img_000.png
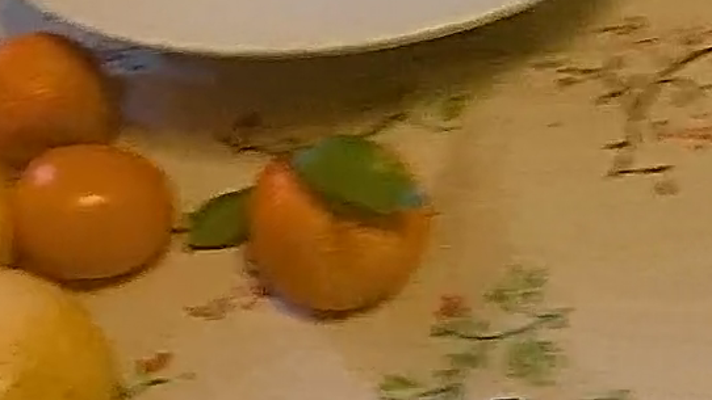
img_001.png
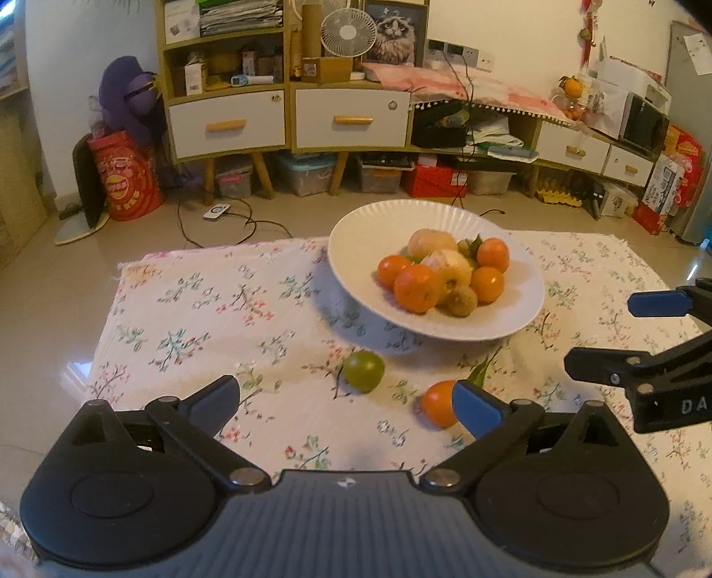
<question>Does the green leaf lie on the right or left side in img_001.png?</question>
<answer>Right.</answer>
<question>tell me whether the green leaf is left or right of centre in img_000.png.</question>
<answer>Left.</answer>
